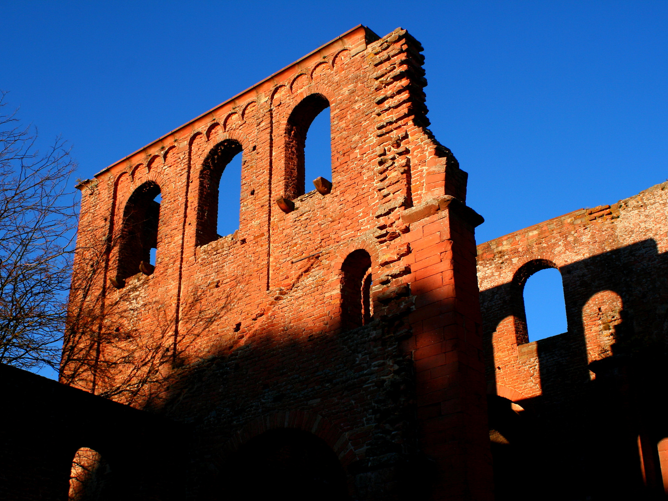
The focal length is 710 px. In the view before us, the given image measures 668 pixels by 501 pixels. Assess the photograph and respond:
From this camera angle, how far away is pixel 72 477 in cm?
1134

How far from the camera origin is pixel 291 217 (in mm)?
11379

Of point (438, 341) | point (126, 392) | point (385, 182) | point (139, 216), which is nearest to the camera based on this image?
point (438, 341)

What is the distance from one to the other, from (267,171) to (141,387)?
4.25 meters

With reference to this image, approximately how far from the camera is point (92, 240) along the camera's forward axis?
586 inches

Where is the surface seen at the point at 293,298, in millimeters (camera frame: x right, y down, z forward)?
(-608, 711, 10583)

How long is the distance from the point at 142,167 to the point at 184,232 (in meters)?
2.64

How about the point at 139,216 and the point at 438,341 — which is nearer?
the point at 438,341

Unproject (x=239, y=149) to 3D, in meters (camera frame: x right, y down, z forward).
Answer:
(-1.85, -1.98, 13.83)

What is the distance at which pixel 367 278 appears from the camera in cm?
1485

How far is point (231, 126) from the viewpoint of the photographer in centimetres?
1354

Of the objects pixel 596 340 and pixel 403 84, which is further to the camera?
pixel 596 340

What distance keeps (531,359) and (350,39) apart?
831 centimetres

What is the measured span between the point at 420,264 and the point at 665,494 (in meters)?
7.49

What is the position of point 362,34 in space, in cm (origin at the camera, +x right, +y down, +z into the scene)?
(47, -359, 1178)

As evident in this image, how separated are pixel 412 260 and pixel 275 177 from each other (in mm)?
3683

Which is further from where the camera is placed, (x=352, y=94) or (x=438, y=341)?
(x=352, y=94)

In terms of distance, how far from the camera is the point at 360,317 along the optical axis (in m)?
10.2

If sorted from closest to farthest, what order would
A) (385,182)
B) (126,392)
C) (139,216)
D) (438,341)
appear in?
1. (438,341)
2. (385,182)
3. (126,392)
4. (139,216)

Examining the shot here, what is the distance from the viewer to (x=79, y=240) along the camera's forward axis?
15200mm

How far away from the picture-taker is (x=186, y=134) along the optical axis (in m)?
14.3

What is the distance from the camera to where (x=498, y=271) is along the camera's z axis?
1743 centimetres

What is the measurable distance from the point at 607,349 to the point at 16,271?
1143 centimetres
